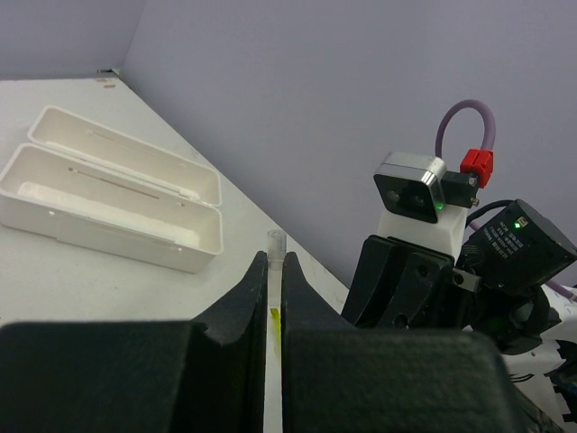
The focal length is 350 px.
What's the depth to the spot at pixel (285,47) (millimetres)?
658 millimetres
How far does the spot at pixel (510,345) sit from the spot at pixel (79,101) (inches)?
29.2 inches
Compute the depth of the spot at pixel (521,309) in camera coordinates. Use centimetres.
28.7 centimetres
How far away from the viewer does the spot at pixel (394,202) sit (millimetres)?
237 millimetres
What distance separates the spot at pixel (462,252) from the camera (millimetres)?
273 millimetres
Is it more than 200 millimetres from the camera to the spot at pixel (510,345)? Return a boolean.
true
